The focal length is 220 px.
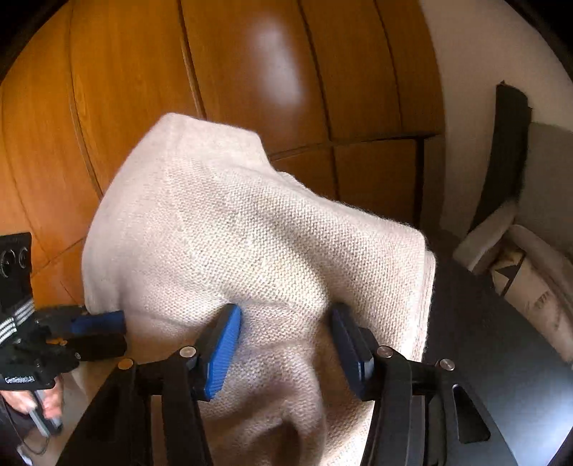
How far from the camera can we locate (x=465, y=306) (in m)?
0.192

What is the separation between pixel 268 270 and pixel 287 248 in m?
0.015

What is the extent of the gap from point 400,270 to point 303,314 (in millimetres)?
57

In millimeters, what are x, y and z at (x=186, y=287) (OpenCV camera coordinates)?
(-56, 23, 115)

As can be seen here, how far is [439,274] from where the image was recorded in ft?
0.801

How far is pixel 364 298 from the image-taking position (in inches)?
4.20

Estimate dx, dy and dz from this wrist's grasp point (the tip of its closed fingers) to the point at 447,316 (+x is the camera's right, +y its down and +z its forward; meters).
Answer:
(0.181, 0.042, 0.062)

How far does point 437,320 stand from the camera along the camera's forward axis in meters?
0.193

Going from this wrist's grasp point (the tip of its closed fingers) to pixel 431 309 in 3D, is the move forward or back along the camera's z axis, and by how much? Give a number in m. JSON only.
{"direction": "forward", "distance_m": 0.077}

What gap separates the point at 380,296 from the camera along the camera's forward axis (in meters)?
0.104

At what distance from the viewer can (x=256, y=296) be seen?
11.5 cm

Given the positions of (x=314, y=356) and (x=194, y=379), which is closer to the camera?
(x=194, y=379)

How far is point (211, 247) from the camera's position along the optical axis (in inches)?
4.64

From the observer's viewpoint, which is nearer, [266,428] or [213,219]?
[266,428]

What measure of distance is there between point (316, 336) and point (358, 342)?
0.030 metres

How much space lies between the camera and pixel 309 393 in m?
0.086

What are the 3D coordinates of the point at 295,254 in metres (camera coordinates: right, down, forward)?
(0.005, 0.004, 0.119)

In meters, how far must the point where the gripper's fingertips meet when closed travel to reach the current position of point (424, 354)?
0.156

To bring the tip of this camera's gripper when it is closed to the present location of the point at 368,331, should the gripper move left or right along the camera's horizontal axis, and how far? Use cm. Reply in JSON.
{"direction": "right", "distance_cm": 3.7}

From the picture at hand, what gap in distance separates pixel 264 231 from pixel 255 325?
5.1 cm

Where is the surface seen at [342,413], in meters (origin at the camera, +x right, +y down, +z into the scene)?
(0.027, 0.080, 0.081)

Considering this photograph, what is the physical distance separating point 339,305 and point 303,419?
62 mm

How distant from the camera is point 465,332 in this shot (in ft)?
0.545

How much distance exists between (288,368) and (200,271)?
69 mm
